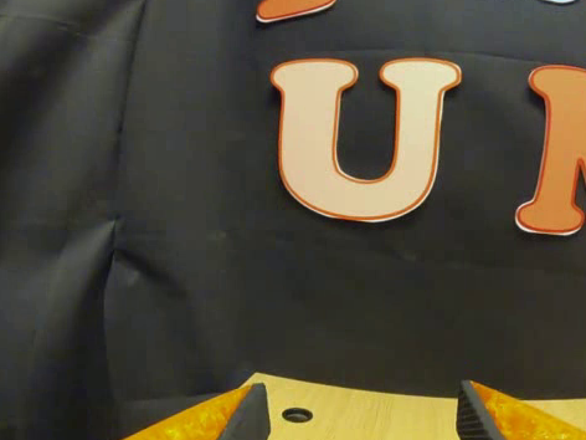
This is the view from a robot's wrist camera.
Does the surface at (x=463, y=295) lie beyond 100 centimeters of the camera? Write 1 for yes and 0 for no.
0
Does the surface at (x=175, y=175) lie beyond 40 centimeters of the camera? Write 1 for yes and 0 for no.
1
Does the surface at (x=287, y=434) lie beyond 140 centimeters of the camera? Write 1 for yes and 0 for no.
0
